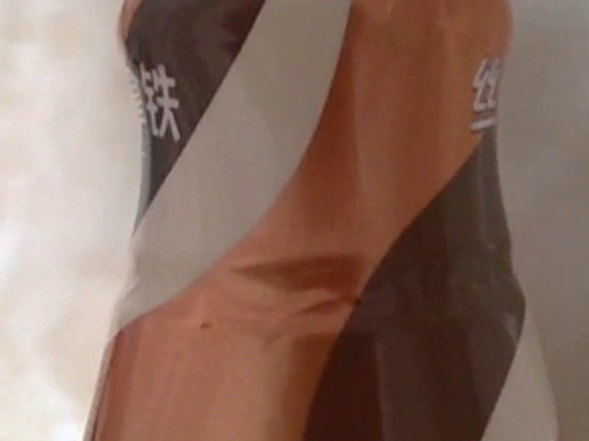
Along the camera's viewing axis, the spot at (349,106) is 2.8 inches out.
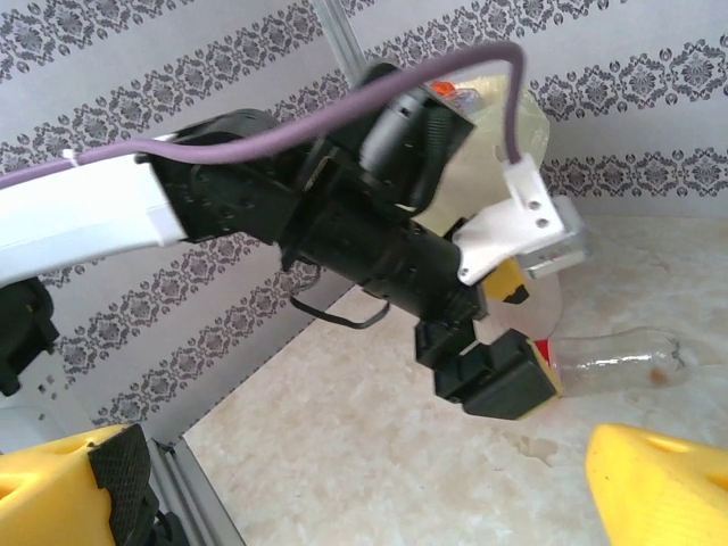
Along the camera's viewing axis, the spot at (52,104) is 25.5 inches out.
